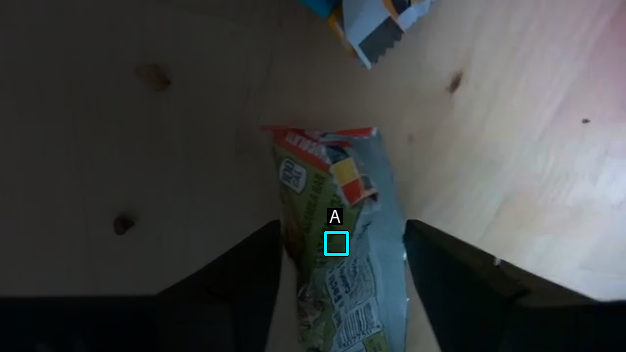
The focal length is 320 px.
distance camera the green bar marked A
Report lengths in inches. About 3.5 in
